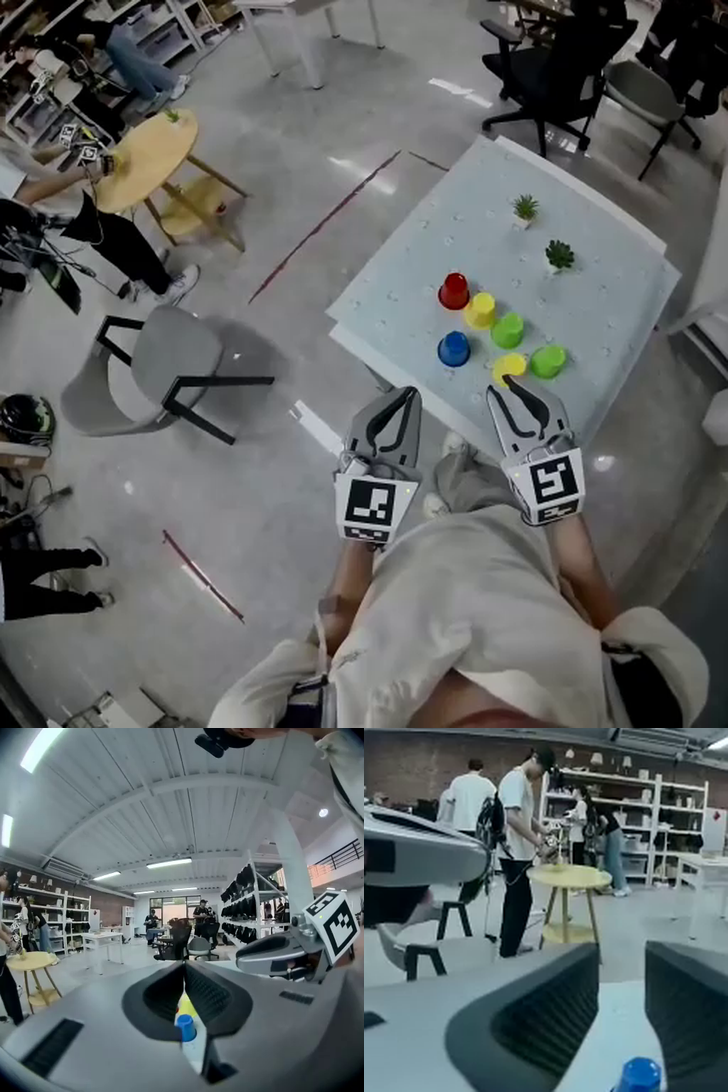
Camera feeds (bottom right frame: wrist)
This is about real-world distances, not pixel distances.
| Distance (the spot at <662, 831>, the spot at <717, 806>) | 1.4 meters |
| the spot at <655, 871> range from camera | 4.2 meters |
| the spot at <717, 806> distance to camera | 3.8 meters |
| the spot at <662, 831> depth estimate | 3.9 meters |
